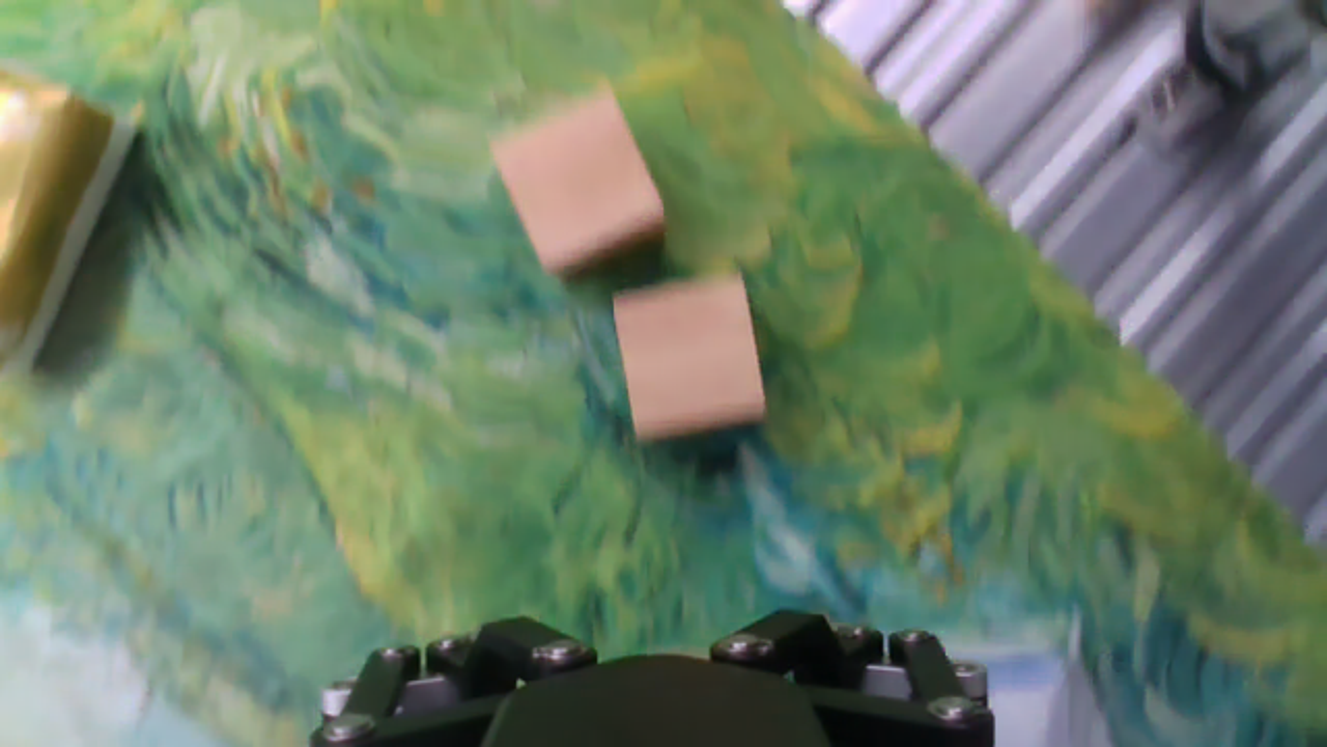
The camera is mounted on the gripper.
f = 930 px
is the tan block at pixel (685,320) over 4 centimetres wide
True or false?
True
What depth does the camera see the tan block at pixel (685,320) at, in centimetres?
41.7
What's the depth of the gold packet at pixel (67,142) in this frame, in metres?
0.416
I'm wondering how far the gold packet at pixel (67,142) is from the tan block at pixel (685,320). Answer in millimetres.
285
